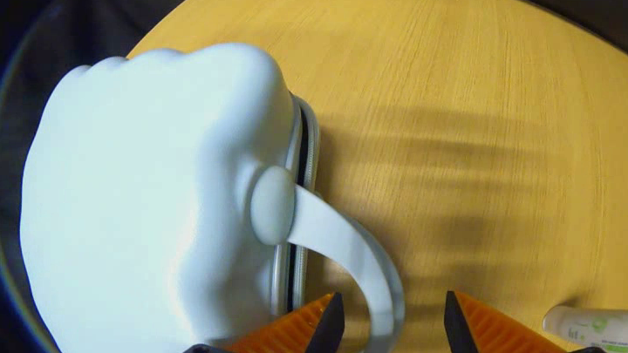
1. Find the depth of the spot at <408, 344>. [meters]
0.182
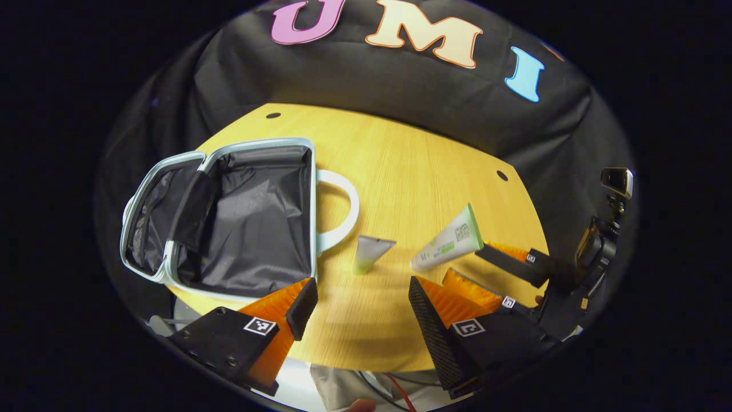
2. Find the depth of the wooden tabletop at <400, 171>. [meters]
0.422
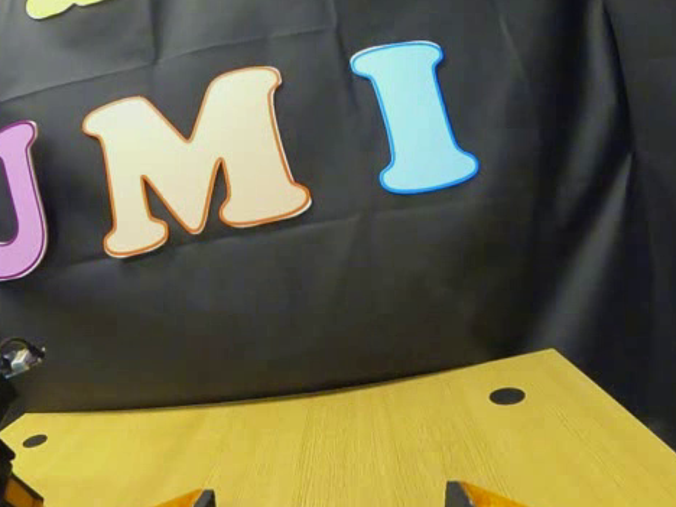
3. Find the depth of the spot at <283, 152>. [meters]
0.740
